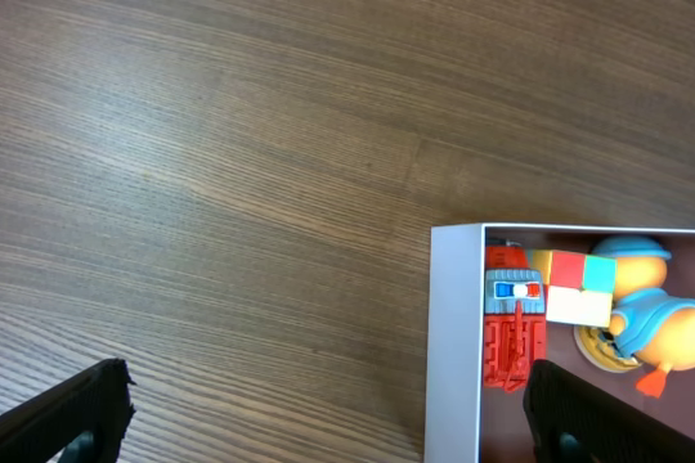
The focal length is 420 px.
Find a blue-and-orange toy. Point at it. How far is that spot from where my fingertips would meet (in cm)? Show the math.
Where the fingertips would meet: at (326, 380), depth ≈ 9.5 cm
Blue-and-orange toy: at (662, 323), depth ≈ 28.0 cm
Ahead = object depth − fingertip depth = 28.0 − 9.5 = 18.5 cm
Right of the fingertips ≈ 22.5 cm
Down from the fingertips ≈ 2.8 cm
Distance = √(ahead² + right² + down²) = √(18.5² + 22.5² + 2.8²) = 29.3 cm
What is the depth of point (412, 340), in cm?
33.1
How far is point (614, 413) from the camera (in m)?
0.068
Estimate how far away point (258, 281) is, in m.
0.321
